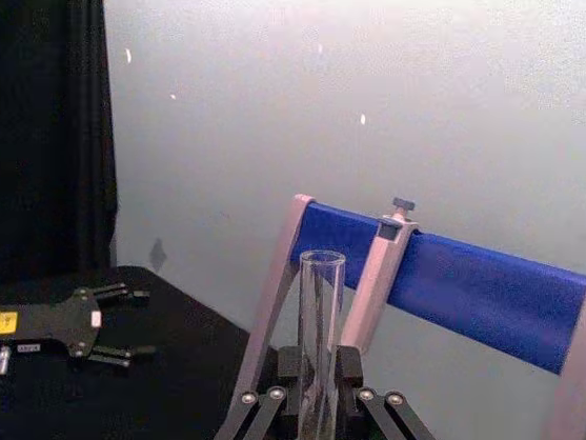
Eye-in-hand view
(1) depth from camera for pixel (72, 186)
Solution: 0.966 metres
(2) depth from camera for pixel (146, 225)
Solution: 0.913 metres
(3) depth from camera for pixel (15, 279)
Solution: 0.921 metres
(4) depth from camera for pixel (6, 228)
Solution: 0.890 metres
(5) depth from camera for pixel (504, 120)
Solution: 0.398 metres
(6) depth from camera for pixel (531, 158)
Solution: 0.386 metres
